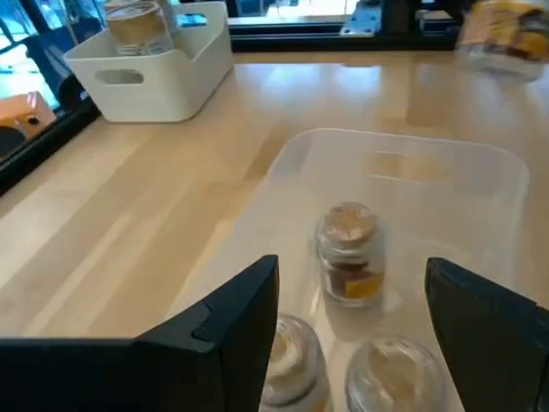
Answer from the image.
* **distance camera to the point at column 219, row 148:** 0.397 meters
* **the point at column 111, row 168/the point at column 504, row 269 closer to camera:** The point at column 504, row 269
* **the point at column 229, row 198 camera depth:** 0.333 meters
